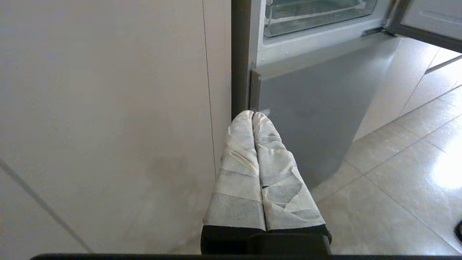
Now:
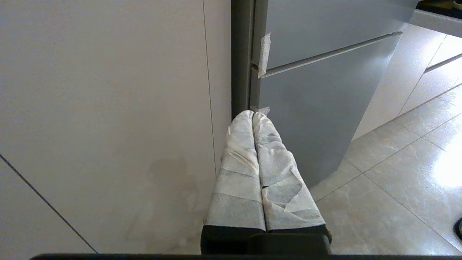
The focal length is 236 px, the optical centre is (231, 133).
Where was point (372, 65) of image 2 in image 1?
[372, 66]
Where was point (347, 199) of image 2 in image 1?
[347, 201]
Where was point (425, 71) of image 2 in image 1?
[425, 73]
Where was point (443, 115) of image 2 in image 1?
[443, 116]
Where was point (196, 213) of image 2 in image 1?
[195, 215]
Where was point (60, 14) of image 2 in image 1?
[60, 16]
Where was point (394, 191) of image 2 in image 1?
[395, 193]
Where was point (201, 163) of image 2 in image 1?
[201, 164]
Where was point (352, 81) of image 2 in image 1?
[353, 83]
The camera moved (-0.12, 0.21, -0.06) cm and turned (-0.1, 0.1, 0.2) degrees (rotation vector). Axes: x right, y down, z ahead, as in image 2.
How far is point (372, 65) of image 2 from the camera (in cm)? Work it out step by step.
Match in image 1: (372, 66)
Lens distortion: small
With the camera's turn undone = (372, 66) rotated by (0.1, -0.1, -0.2) degrees = (371, 65)
Shift in x = 371 - 372 = -1 px, too small to triangulate
Depth: about 82.2 cm
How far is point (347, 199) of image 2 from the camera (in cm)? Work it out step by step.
Match in image 1: (347, 201)
Lens distortion: small
With the camera's turn undone = (347, 201) rotated by (0.1, -0.1, -0.2) degrees = (347, 200)
Shift in y = 200 - 199 = 1 px, too small to triangulate
Depth: about 117.4 cm
